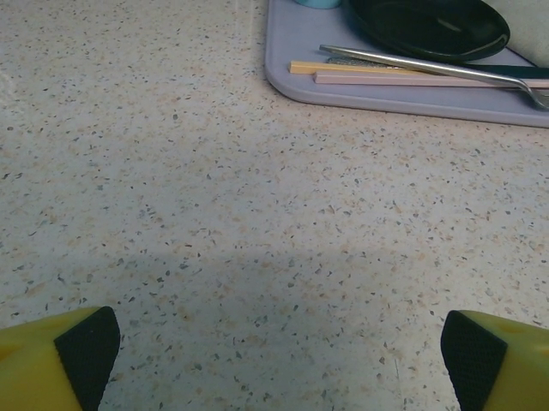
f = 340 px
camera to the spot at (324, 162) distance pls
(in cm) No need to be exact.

About 21 centimetres from the camera.

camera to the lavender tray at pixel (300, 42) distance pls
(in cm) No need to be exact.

About 28 centimetres from the camera.

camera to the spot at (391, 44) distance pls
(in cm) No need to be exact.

About 27 centimetres from the camera.

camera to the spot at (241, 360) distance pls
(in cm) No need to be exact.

About 14 centimetres from the camera.

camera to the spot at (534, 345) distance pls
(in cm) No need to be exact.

About 7 centimetres from the camera.

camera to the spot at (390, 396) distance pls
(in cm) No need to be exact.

About 14 centimetres from the camera.

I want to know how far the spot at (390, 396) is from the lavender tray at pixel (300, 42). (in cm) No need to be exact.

Approximately 27 centimetres.

